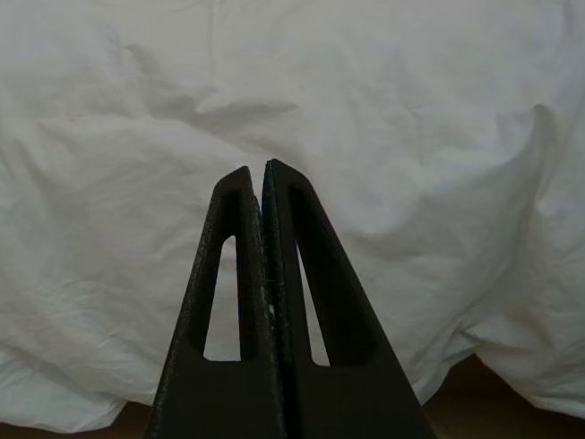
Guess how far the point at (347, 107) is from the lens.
0.520 metres from the camera.

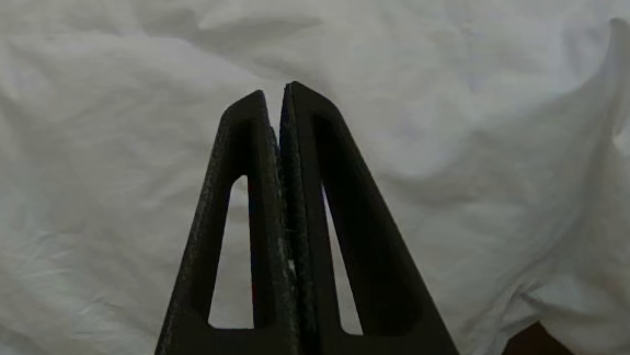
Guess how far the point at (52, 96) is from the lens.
0.503 metres from the camera.

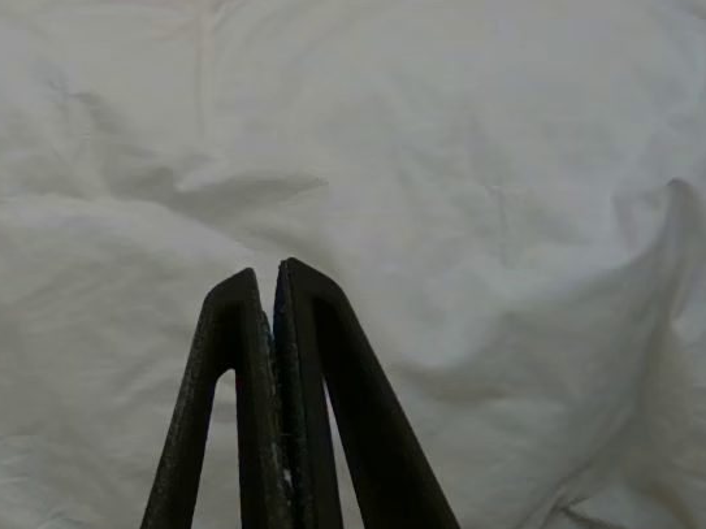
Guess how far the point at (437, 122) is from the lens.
0.540 metres from the camera.

